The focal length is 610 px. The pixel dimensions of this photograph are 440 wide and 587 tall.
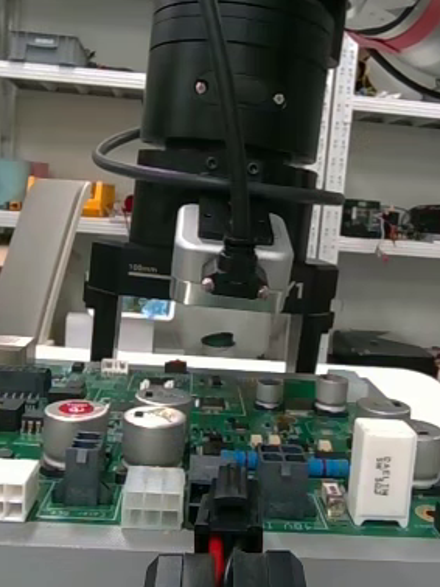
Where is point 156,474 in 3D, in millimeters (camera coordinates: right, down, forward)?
(-17, 48, 160)

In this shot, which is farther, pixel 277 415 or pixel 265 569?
pixel 277 415

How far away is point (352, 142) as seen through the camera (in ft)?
9.71

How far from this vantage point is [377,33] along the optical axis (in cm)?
37.4

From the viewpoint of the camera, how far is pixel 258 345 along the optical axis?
3158 millimetres

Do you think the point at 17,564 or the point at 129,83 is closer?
the point at 17,564

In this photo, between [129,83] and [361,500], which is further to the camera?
[129,83]

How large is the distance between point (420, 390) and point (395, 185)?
2397 millimetres

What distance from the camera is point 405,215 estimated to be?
3.02m

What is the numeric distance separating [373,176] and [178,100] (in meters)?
2.89

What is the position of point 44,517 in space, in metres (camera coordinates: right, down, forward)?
(-0.043, 0.056, 0.152)

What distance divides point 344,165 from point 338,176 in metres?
0.05

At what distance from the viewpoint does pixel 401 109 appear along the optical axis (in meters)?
2.48

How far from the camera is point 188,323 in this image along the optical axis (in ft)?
10.09

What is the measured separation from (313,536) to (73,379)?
0.433 ft

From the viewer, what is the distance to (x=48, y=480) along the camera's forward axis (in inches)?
6.69

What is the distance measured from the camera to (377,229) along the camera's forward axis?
2593 mm
